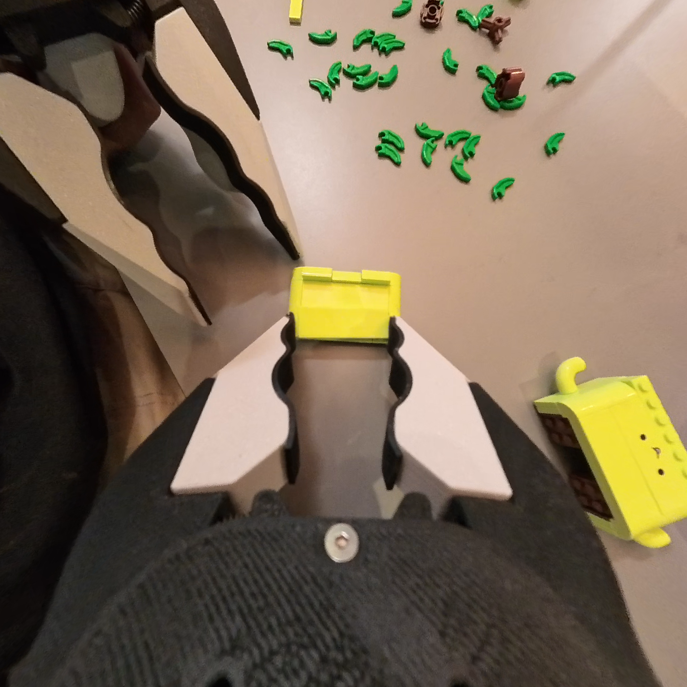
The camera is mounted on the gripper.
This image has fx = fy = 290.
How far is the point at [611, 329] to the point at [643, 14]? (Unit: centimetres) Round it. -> 25 cm
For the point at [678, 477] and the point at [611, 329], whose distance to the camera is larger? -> the point at [611, 329]
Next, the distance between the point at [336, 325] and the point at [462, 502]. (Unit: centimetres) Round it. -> 11 cm
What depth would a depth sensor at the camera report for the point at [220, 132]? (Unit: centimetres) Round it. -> 12 cm
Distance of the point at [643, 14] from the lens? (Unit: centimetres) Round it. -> 21 cm
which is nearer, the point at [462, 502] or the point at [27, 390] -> the point at [462, 502]
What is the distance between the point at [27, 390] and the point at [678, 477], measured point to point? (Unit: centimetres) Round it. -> 30 cm
